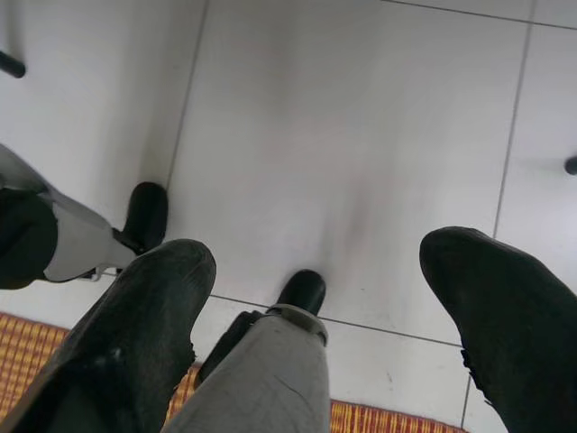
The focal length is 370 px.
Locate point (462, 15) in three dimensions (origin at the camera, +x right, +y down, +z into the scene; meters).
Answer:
(0.295, -0.330, 0.618)

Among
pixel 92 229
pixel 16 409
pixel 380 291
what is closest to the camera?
pixel 16 409

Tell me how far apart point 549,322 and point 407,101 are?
1.979 feet

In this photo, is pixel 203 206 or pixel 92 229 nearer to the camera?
pixel 92 229

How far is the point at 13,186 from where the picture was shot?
29.6cm

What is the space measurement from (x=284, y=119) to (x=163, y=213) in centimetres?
25.3

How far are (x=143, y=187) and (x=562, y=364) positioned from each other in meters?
0.614

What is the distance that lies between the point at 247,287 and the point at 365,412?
276 millimetres

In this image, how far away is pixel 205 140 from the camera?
24.29 inches

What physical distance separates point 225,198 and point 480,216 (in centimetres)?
41.6

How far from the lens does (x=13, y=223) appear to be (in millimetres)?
273

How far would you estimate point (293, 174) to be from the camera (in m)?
0.609

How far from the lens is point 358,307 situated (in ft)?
1.956

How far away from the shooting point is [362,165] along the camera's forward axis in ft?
1.987

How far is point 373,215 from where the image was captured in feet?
1.970

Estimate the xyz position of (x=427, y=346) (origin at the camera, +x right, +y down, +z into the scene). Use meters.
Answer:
(0.227, 0.221, 0.595)

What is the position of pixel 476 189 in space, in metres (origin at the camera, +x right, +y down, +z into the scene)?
(0.306, -0.035, 0.595)

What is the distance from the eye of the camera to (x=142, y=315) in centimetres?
6.5

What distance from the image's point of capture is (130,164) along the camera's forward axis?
24.39 inches

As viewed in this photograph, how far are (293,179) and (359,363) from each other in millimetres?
321

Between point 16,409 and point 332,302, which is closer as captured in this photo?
point 16,409

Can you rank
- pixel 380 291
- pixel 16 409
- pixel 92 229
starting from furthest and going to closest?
1. pixel 380 291
2. pixel 92 229
3. pixel 16 409

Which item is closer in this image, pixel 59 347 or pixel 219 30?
pixel 59 347
